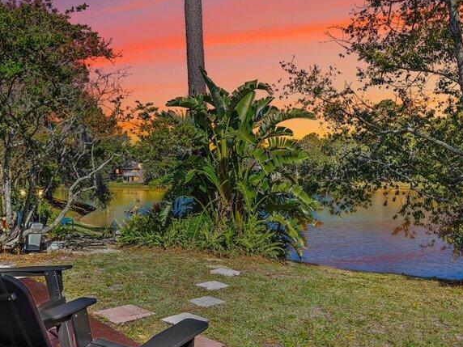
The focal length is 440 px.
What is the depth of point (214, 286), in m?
5.40
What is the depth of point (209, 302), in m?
4.69
